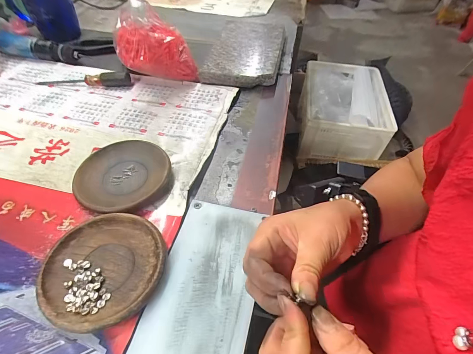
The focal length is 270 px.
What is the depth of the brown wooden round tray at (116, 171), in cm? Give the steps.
Edges: (72, 180), (173, 180)
True span parallel to the image plane ≈ 12.7 cm
Span in the image = 173 − 72 = 101 px
Depth = focal length × true span / span in the image = 270 × 12.7 / 101 = 34.0 cm
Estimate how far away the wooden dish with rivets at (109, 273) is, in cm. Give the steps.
Edges: (39, 272), (163, 271)
True span parallel to the image plane ≈ 12.1 cm
Span in the image = √((163 − 39)² + (272 − 271)²) = 124 px
Depth = focal length × true span / span in the image = 270 × 12.1 / 124 = 26.3 cm
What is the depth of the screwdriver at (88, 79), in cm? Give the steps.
Edges: (35, 83), (133, 83)
True span parallel to the image plane ≈ 17.2 cm
Span in the image = 133 − 35 = 98 px
Depth = focal length × true span / span in the image = 270 × 17.2 / 98 = 47.4 cm
